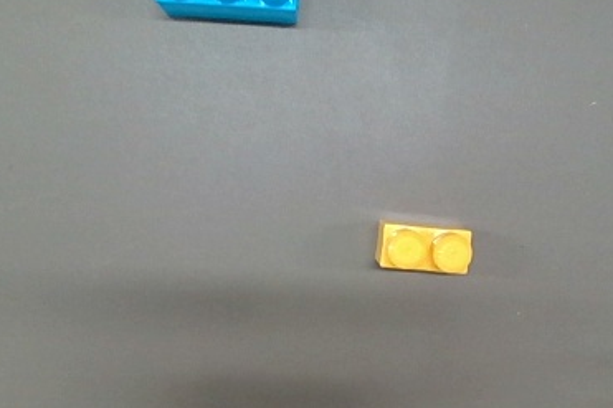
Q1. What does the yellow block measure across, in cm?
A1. 3.0 centimeters, roughly.

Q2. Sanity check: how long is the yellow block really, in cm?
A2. 6.6 centimeters or so.

